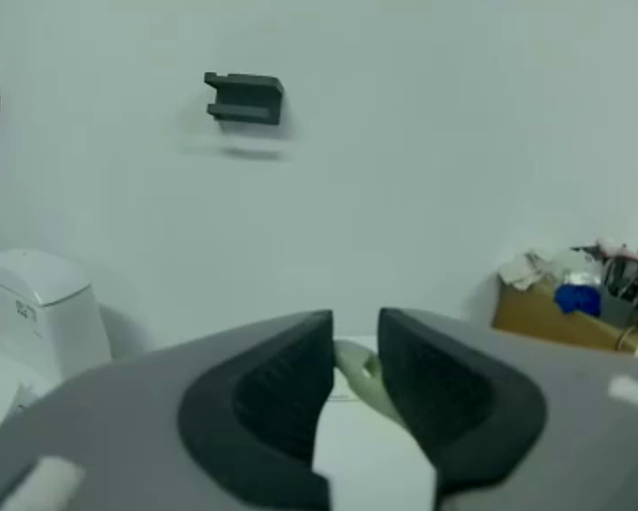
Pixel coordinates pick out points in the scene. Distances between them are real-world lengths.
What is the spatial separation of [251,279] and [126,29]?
0.801 m

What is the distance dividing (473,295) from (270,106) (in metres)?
0.811

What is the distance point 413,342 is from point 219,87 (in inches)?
25.77

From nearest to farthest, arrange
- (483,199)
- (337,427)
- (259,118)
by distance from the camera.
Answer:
(337,427), (259,118), (483,199)

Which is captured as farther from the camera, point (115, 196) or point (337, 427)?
point (115, 196)

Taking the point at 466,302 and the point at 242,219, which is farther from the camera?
the point at 466,302

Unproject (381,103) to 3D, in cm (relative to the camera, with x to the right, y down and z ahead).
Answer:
(15.3, -37.7, 57.3)

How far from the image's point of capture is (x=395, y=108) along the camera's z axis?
22.70 inches

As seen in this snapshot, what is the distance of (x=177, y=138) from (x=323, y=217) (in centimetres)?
44.1

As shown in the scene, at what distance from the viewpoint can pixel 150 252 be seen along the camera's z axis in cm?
73.3

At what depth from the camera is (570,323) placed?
491 mm

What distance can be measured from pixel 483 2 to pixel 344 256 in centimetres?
85.7

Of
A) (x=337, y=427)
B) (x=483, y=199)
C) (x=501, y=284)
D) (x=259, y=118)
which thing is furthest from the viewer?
(x=501, y=284)

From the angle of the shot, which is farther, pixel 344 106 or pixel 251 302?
pixel 251 302

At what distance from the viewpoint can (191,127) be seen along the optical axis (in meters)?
0.605

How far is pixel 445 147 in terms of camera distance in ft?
2.004

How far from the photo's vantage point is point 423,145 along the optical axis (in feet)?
2.005

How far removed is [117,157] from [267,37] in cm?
53.3

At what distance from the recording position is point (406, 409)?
10.3 cm

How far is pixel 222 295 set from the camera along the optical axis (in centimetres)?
77.3

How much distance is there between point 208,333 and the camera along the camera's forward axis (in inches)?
32.52

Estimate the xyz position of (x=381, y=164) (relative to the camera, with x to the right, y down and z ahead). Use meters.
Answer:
(0.159, -0.228, 0.633)

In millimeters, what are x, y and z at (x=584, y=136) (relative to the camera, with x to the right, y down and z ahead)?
(905, -346, 578)
